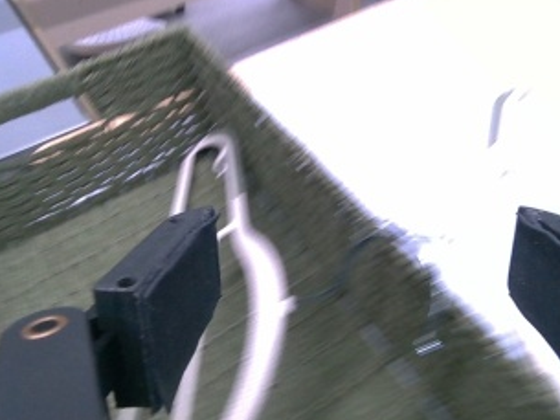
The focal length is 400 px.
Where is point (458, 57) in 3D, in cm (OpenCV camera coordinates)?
(21.1, -18.1, 44.9)

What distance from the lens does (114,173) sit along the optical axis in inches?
14.53

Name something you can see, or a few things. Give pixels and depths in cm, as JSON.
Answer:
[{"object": "basket", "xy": [302, 191], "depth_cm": 24.7}]

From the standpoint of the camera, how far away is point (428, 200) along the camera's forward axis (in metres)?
0.323

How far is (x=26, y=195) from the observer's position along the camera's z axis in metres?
0.340

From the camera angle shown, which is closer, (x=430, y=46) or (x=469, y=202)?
(x=469, y=202)

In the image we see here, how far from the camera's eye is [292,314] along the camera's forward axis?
28.0 cm

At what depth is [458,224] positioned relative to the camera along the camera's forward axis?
303 millimetres

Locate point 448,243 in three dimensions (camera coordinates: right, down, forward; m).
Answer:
(0.130, 0.025, 0.294)

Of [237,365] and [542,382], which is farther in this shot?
[237,365]

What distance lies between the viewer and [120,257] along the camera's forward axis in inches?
13.03

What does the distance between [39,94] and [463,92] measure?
38.4 cm

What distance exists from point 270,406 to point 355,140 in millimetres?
248

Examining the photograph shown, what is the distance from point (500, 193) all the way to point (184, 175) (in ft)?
0.906

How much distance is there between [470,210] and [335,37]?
1.118ft

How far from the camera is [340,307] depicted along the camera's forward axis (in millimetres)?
274

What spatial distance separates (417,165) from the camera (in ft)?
1.149

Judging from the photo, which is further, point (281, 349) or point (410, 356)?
point (281, 349)
